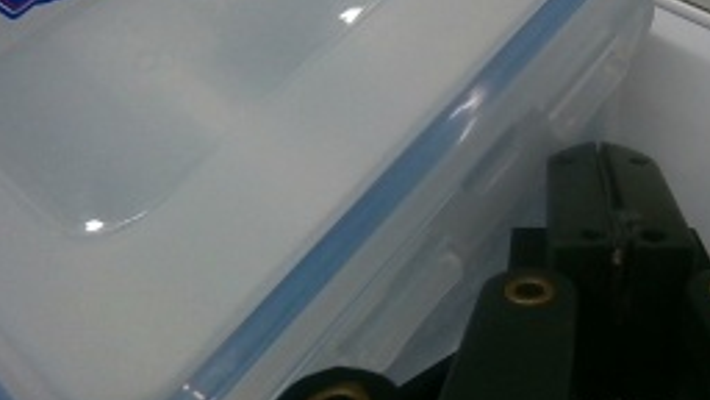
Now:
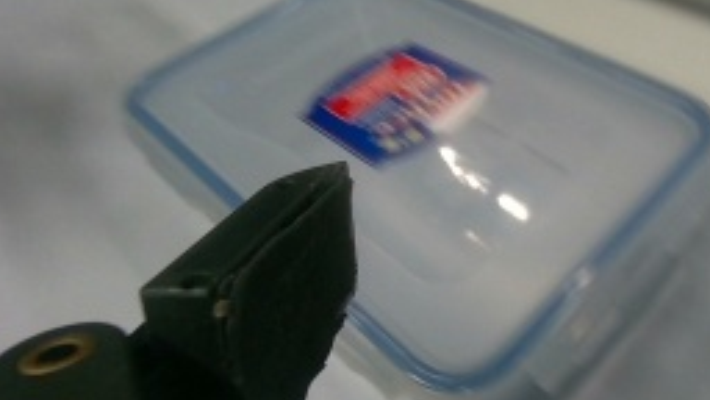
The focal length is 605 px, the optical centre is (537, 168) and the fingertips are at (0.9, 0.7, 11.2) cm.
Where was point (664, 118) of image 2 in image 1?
out of view
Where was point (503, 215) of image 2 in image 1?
[252, 72]
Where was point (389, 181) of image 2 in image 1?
[33, 37]
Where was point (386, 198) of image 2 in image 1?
[21, 67]
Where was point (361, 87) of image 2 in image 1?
out of view
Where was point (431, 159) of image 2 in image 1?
out of view
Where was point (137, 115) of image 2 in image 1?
out of view
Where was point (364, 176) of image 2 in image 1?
out of view
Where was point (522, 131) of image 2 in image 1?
out of view
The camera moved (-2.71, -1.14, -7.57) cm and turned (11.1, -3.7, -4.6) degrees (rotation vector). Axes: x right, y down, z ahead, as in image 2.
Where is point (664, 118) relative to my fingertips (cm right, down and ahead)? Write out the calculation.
Same point in image 1: out of view, so can't triangulate
Depth: about 18.7 cm
Right of the camera = (x - centre x) * depth / focal length = (664 - 537) * 18.7 / 605 = 3.9 cm
Down from the camera = (y - centre y) * depth / focal length = (118 - 168) * 18.7 / 605 = -1.5 cm
From the fingertips = (right, down, depth) - fingertips = (3.9, -1.5, 18.7) - (0.9, 0.7, 11.2) = (3.0, -2.2, 7.5) cm
Between the fingers? no
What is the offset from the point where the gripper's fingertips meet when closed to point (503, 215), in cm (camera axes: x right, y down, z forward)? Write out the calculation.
Same point in image 1: (252, 72)
Lens distortion: small
Without the rotation = (252, 72) rotated by (-11.1, 3.7, 4.6) degrees = (306, 171)
Parallax in x = 306 - 503 = -197 px
Pixels from centre = 306 - 537 = -231 px
Depth = (focal length * move right - pixels from centre * move ahead) / parallax = (605 * (-2.71) - (-231) * (-7.57)) / (-197) = (-1639.55 - 1748.67) / (-197) = -3388.22 / (-197) = 17.2 cm
Right of the camera = (x - centre x) * depth / focal length = (503 - 537) * 17.2 / 605 = -1.0 cm
Down from the camera = (y - centre y) * depth / focal length = (215 - 168) * 17.2 / 605 = 1.3 cm
From the fingertips = (right, down, depth) - fingertips = (-1.0, 1.3, 17.2) - (0.9, 0.7, 11.2) = (-1.9, 0.6, 6.0) cm
Between the fingers? no
